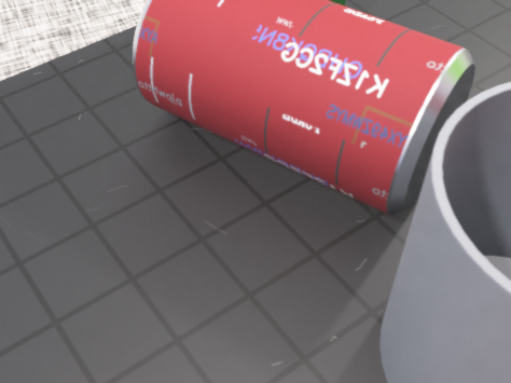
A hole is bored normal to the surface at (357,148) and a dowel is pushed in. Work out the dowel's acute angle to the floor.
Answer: 18°
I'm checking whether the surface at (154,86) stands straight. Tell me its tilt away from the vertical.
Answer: 3°
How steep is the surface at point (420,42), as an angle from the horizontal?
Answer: 13°
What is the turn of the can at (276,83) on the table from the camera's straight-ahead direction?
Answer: 59°
